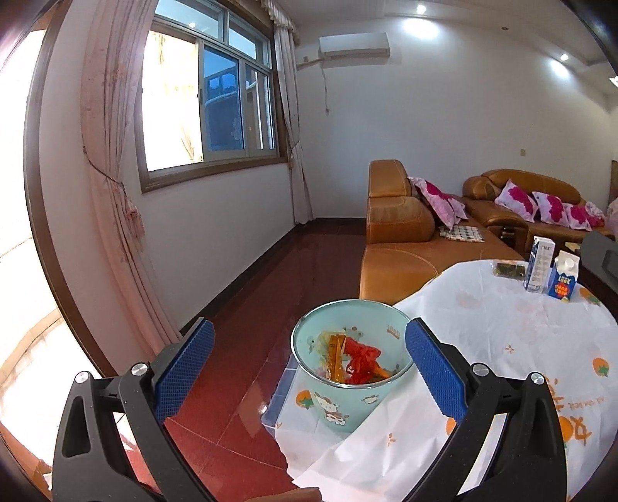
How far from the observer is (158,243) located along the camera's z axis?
98.9 cm

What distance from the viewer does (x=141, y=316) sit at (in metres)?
0.769

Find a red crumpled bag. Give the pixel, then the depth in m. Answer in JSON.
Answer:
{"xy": [361, 357], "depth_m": 0.434}

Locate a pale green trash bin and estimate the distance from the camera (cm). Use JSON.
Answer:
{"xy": [350, 402], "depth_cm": 31.2}

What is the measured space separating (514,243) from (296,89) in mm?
2730

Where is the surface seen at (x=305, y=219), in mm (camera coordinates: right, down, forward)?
(-43, -403, 2745)

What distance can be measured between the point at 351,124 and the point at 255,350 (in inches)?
98.14

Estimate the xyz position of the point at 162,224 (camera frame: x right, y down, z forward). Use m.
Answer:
(-0.726, -0.145, 1.012)

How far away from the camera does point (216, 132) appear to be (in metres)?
1.466

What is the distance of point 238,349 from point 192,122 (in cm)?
136.9

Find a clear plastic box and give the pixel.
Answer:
(284, 386)

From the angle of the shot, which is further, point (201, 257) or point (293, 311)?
point (293, 311)

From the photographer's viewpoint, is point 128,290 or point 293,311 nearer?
point 128,290

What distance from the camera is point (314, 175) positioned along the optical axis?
274.3 cm

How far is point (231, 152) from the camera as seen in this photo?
1620 millimetres

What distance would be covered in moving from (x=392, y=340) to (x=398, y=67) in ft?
9.655

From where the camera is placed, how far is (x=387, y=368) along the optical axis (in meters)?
0.455

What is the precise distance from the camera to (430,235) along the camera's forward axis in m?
1.334

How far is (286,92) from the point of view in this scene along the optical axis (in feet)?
6.901

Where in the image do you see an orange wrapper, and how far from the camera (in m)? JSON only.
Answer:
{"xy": [335, 357], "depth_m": 0.418}

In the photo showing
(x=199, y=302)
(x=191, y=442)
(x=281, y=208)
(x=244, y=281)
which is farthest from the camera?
(x=281, y=208)
